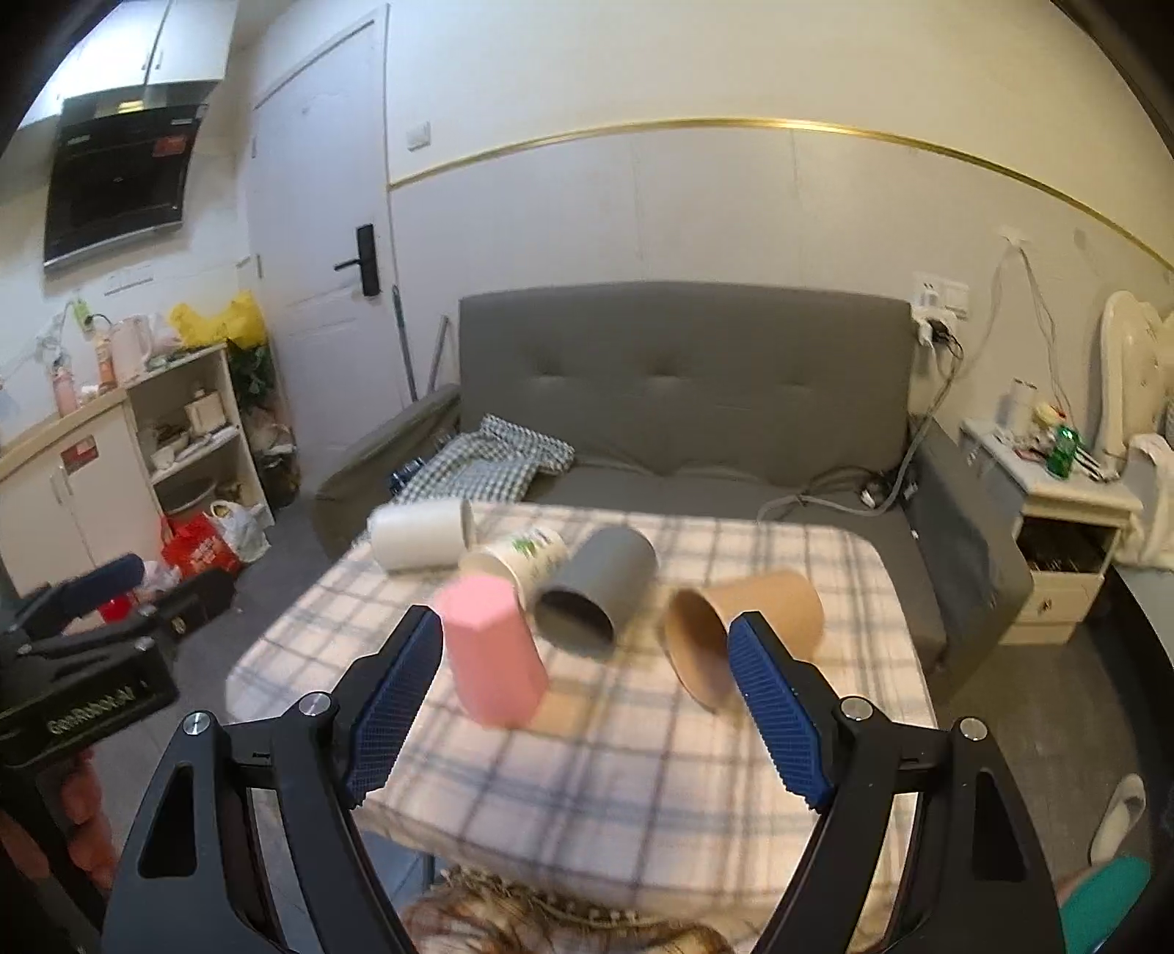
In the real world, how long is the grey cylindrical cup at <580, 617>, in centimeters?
around 11.4cm
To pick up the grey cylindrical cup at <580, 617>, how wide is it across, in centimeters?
I'd put it at 6.4cm.
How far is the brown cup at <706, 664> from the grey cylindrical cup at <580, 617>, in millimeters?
Just about 114mm.
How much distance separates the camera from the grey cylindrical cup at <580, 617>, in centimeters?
That's 37.5cm.
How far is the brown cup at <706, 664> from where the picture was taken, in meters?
Approximately 0.321m.
